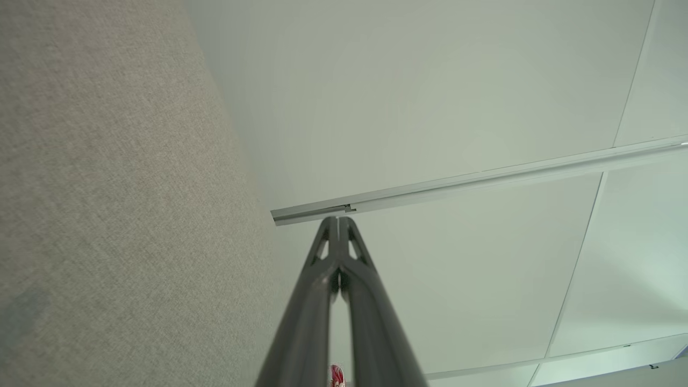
Roughly how far is the surface at <244, 279> from the surface at <615, 87> in the actual scene (centimetres)?
96.4 cm.

How far does the camera sit from the surface at <615, 87> (centimetres)?
64.0 cm.

Is the surface at <348, 85> less than 30 cm from the camera?
No.

How far does the surface at <149, 262> sit from the surface at <593, 333> (centimetres)?
182.2 cm.

Need depth of the surface at <244, 279> from the camera. (in centimetres)
31.0 cm.

Length of the straight line joining the surface at <348, 85> and the surface at <466, 214> (centimetres)?
54.7 cm.

How far does the surface at <149, 262> lie from the point of view of this shot (centimetres)?
18.3 cm.

